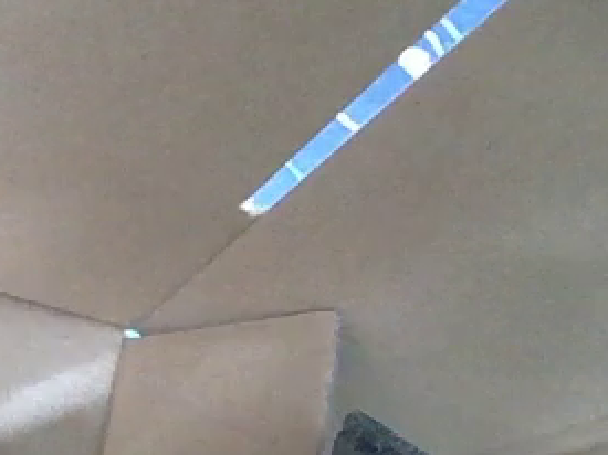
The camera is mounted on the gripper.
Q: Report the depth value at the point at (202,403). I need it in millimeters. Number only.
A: 186
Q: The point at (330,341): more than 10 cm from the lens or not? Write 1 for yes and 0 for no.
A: 1
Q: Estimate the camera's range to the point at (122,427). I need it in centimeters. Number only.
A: 19.5
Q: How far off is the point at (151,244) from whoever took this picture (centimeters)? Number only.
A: 16.8
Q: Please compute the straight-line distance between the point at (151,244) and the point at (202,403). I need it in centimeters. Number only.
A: 3.7
